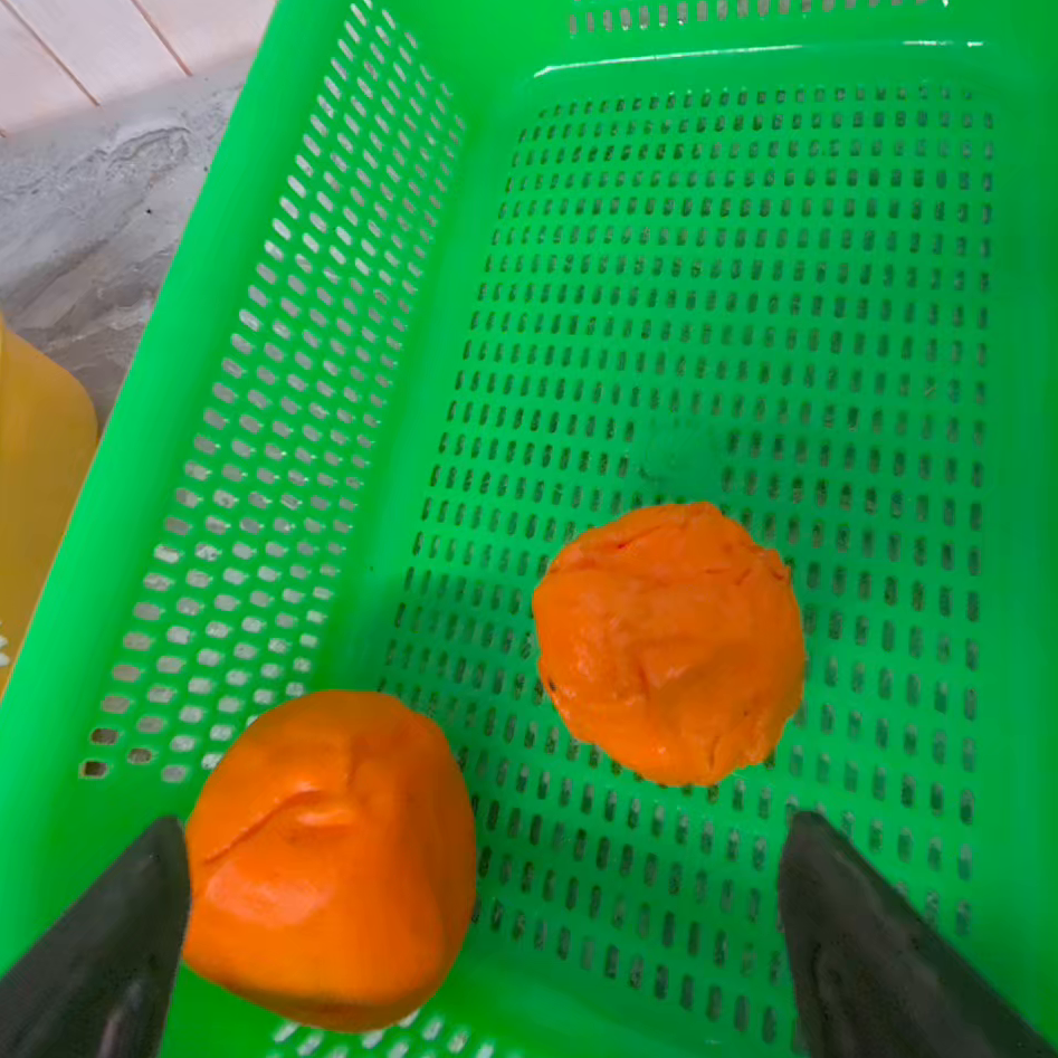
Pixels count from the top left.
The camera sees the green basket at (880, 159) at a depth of 9.9 in.
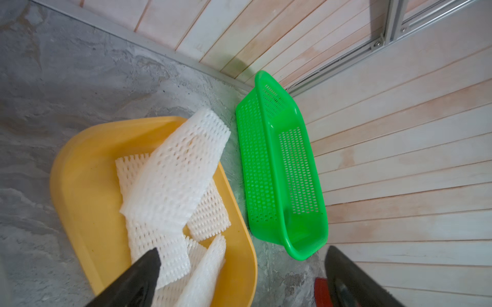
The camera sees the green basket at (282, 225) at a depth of 10.7 in.
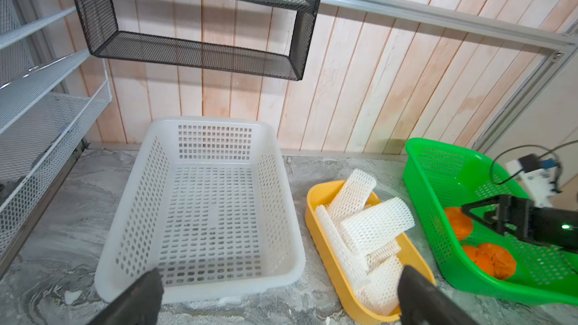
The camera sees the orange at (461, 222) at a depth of 19.7 in.
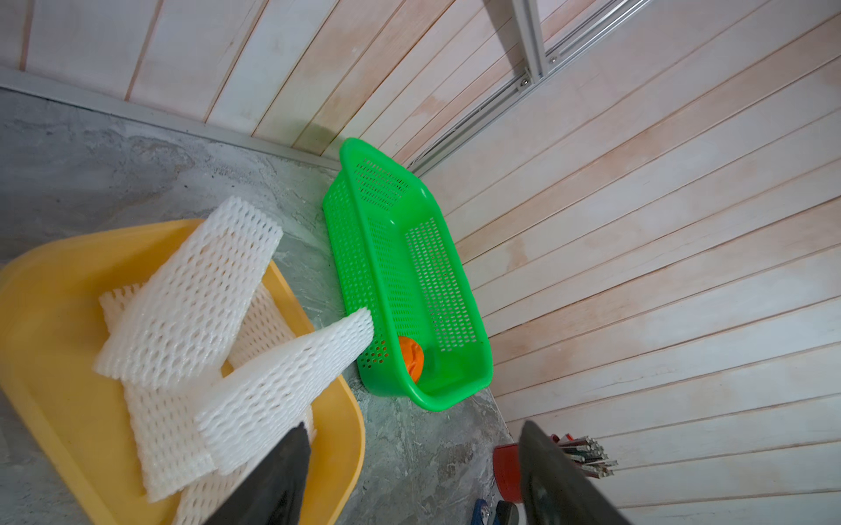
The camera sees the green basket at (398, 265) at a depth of 21.7 in.
